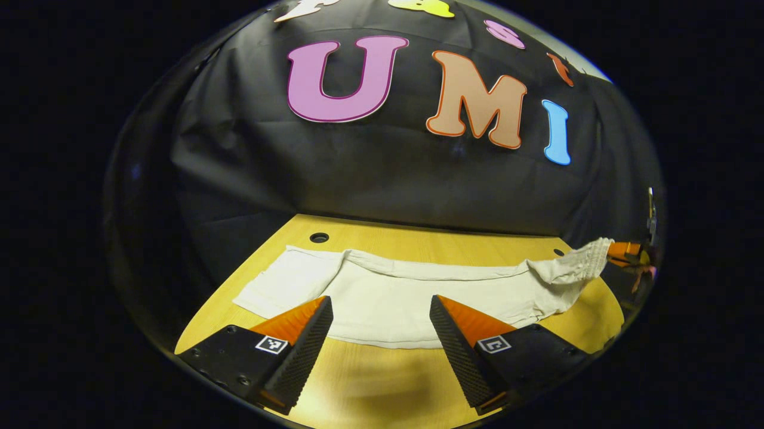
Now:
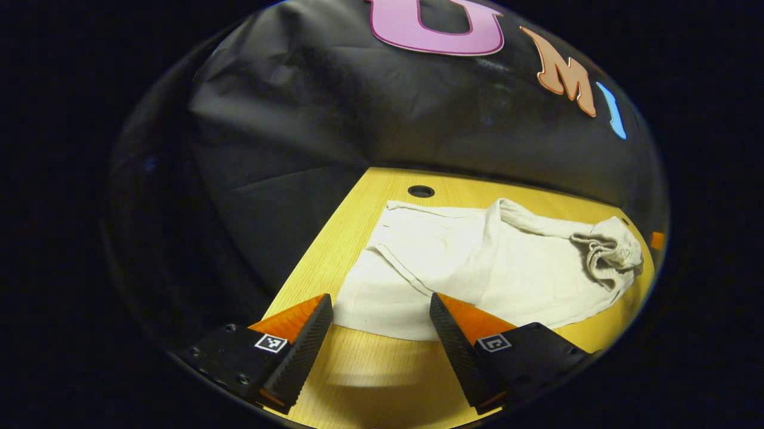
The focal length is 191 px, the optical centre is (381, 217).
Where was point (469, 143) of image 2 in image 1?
[365, 196]
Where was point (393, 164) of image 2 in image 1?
[314, 212]
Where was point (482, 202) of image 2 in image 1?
[361, 247]
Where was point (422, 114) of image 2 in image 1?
[327, 174]
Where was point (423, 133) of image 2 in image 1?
[329, 189]
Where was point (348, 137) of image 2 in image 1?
[280, 190]
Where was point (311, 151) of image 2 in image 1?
[254, 201]
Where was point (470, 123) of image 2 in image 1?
[364, 179]
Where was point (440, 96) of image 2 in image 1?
[339, 159]
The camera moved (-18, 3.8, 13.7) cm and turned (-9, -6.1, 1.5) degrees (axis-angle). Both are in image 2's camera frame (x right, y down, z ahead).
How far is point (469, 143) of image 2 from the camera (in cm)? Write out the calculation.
Match in image 1: (365, 196)
Lens distortion: too large to triangulate
Depth ~ 35.0 cm
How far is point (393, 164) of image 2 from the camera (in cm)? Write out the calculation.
Match in image 1: (314, 212)
Lens distortion: too large to triangulate
Depth ~ 42.2 cm
